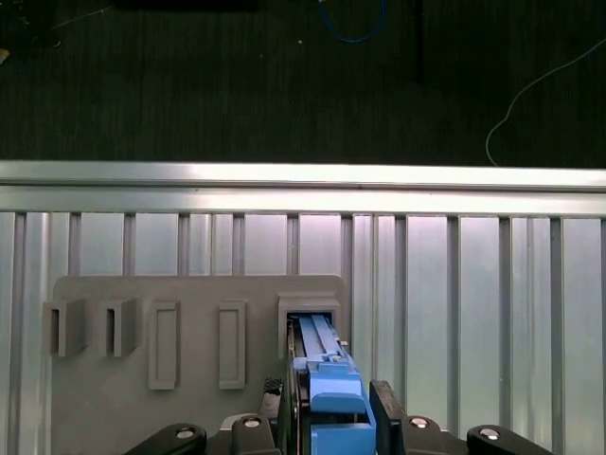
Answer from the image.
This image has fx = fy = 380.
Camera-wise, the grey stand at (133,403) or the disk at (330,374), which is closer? The disk is closest.
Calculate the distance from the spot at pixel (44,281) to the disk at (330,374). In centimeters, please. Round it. 24 centimeters or so.
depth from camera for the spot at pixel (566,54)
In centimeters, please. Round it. About 115 centimeters.
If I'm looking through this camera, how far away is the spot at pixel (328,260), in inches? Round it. That's 11 inches.
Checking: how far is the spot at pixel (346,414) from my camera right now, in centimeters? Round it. 12 centimeters or so.
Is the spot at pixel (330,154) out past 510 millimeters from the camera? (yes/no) yes
